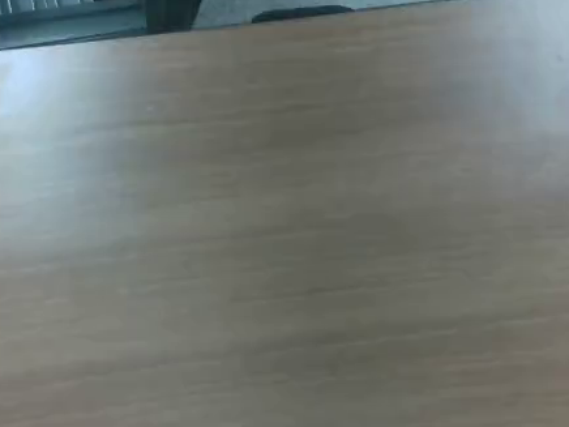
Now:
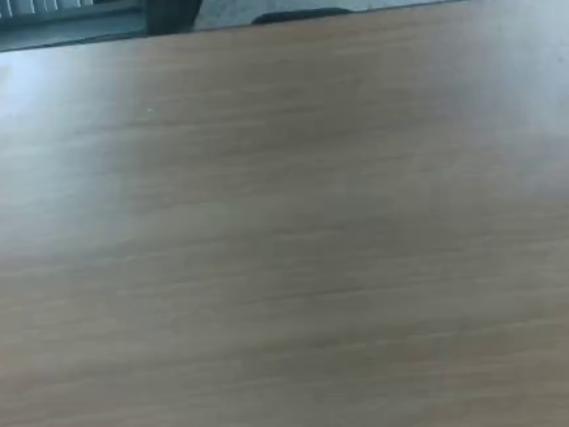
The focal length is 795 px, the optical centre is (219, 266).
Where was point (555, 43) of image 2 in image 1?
[554, 42]
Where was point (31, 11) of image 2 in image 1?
[31, 8]
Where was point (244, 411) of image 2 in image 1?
[244, 409]
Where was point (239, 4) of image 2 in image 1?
[239, 1]
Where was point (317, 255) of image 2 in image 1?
[317, 253]
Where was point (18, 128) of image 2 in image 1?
[19, 126]
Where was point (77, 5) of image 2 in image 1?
[77, 3]
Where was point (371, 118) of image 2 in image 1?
[370, 116]
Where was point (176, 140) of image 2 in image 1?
[176, 138]
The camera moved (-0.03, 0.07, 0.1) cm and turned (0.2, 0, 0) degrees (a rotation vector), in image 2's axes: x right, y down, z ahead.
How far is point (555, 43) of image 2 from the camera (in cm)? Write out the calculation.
Same point in image 1: (554, 42)
Lens distortion: small
With the camera's turn undone = (554, 42) rotated by (-0.2, 0, 0) degrees = (554, 45)
Disparity in y = 45 - 43 = 2 px, too small to triangulate
Estimated depth ≈ 54.0 cm
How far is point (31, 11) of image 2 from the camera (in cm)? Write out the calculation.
Same point in image 1: (31, 8)
Lens distortion: small
With the camera's turn undone = (31, 8) rotated by (-0.2, 0, 0) degrees = (31, 11)
Disparity in x = 31 - 31 = 0 px, too small to triangulate
Estimated depth ≈ 102.8 cm
